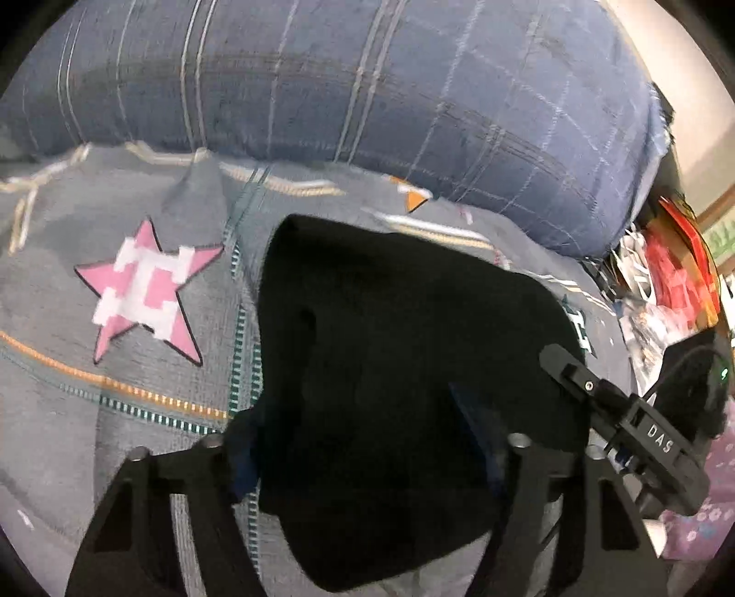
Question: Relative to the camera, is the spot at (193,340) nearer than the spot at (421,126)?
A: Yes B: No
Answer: A

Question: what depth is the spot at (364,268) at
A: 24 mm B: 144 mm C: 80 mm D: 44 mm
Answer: B

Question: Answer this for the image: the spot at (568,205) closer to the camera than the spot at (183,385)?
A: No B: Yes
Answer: A

